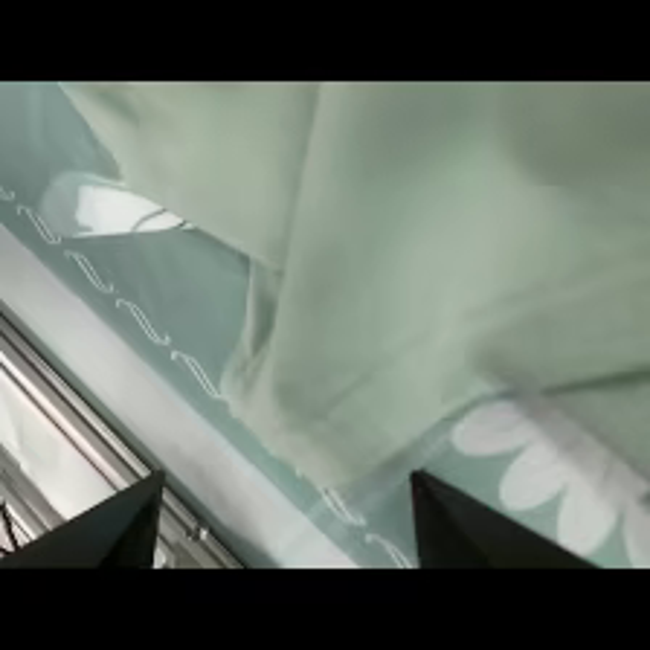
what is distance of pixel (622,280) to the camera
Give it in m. 0.153 metres
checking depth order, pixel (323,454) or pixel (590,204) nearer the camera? Pixel (590,204)
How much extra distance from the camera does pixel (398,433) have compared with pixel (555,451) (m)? 0.038 metres
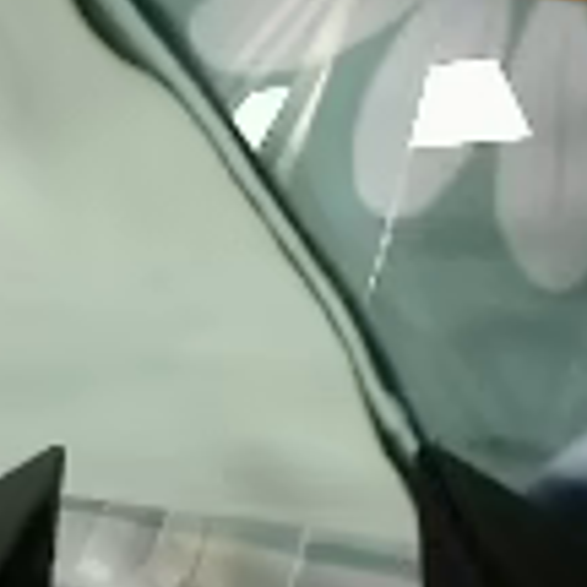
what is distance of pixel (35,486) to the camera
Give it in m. 0.175 metres
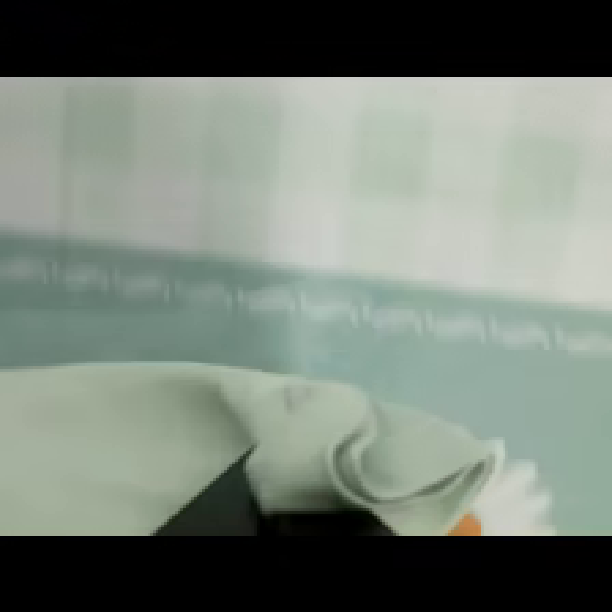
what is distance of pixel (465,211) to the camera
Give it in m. 0.358 metres
